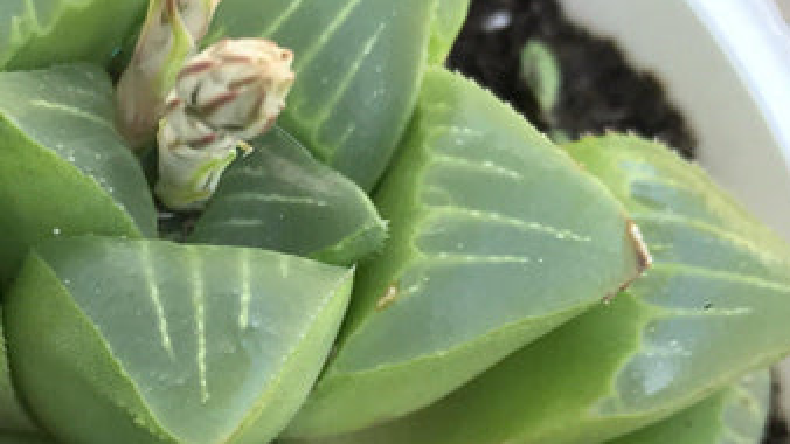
### Tell me the distance from the viewpoint to point 438,174. [centimeters]
15.7

### Is the separation between the dried flower bud at pixel 218,115 and the camera under 28 cm?
Yes

### Compute the norm of the vector from point 506,253 to the dried flower bud at pixel 218,115. [centimeters]
2.4

### Based on this photo, what's the distance between point 438,174 and point 459,255, in centimeters?
0.6

### Estimate how far from the lens point 576,225 is. [centimeters]
15.4

### Estimate the distance between the camera and point 506,253. [centimeters]
15.4

